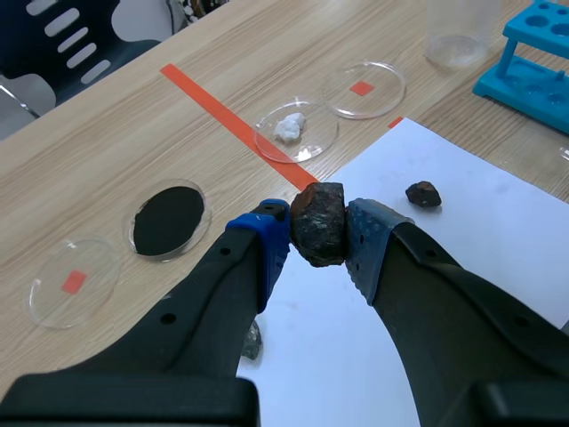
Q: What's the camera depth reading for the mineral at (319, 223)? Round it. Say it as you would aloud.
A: fourteen centimetres
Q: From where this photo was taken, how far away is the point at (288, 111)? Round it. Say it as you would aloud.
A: thirty-nine centimetres
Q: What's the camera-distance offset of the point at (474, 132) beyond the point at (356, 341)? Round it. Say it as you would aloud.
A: eight centimetres
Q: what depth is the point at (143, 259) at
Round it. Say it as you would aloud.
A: thirty-two centimetres
